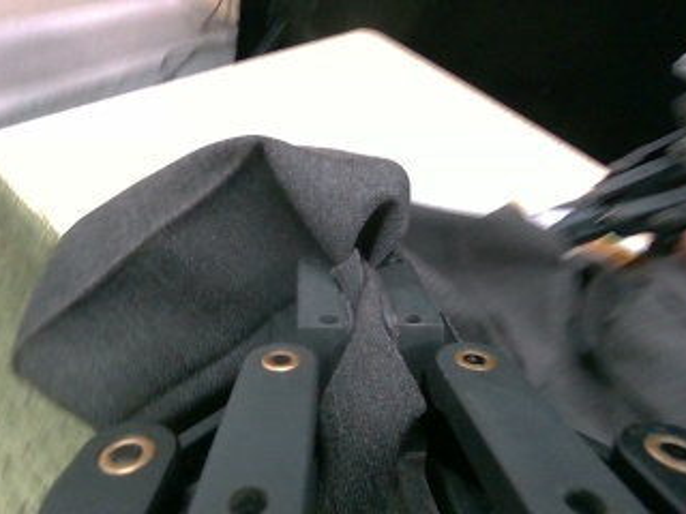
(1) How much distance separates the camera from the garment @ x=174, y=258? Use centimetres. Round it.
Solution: 9
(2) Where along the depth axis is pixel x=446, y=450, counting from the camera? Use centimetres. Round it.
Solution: 7
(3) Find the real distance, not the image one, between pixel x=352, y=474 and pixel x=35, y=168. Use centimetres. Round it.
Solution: 35
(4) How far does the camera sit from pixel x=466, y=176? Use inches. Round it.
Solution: 18
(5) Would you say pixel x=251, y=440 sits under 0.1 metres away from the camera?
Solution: yes
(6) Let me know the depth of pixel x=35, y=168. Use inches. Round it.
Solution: 13
